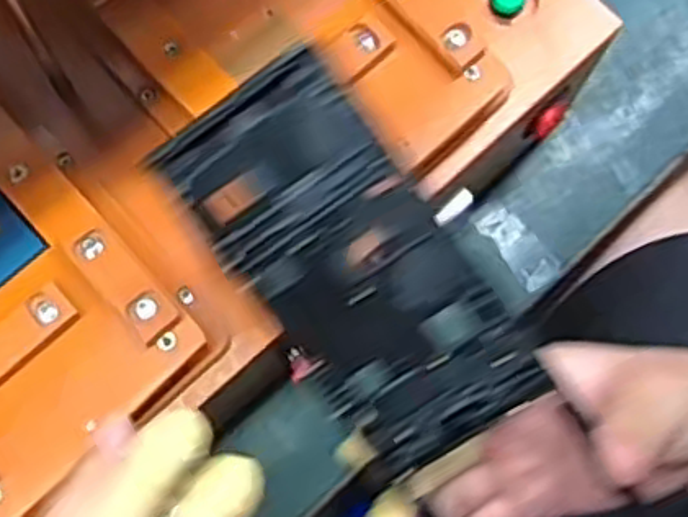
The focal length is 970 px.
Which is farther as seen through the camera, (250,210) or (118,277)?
(118,277)

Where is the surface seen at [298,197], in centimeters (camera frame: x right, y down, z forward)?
(-1.6, -2.1, 33.6)

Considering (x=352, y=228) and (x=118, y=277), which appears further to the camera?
(x=118, y=277)

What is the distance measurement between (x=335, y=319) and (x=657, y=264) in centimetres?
37.1

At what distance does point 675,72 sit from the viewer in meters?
0.608

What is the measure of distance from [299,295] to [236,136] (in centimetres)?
6.1

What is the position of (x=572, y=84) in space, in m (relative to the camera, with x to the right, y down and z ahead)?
(0.117, -0.089, 0.495)

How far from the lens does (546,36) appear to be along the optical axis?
0.479 meters

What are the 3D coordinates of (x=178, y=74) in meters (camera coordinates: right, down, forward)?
(-0.074, -0.082, 0.431)

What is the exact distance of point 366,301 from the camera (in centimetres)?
34.4

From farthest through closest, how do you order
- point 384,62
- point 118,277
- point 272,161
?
point 384,62
point 118,277
point 272,161

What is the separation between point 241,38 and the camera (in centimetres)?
43.9

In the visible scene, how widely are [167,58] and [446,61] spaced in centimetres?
12.5

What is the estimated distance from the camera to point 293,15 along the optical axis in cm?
44.2

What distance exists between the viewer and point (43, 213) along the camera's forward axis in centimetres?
41.5

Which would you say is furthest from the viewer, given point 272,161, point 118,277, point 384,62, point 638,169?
point 638,169

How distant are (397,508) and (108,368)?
13.1 cm

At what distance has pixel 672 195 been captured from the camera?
26.59 inches

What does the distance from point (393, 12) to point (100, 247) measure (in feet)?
0.541

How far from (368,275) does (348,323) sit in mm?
20

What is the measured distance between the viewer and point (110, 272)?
399 millimetres

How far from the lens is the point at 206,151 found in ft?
1.083
